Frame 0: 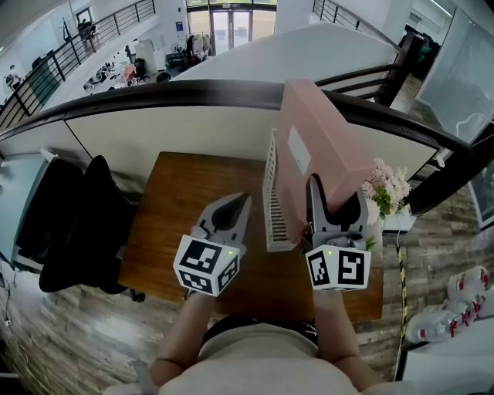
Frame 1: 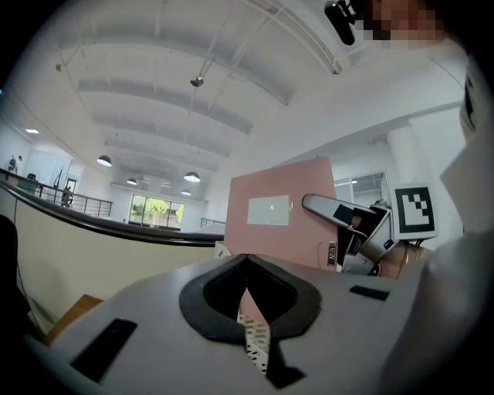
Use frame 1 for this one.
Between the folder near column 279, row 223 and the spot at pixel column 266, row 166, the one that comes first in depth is the folder near column 279, row 223.
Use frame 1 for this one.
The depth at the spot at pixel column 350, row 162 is 2.41m.
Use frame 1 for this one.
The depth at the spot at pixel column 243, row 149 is 3.44m.
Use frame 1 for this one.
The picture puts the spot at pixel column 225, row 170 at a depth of 4.54m.
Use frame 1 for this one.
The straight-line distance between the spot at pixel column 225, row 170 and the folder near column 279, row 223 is 4.57m.
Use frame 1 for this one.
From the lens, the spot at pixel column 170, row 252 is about 0.35m away.
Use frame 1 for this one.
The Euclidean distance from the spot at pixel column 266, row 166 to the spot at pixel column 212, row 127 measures 2.19m.
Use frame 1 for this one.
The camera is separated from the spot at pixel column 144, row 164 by 4.40m.
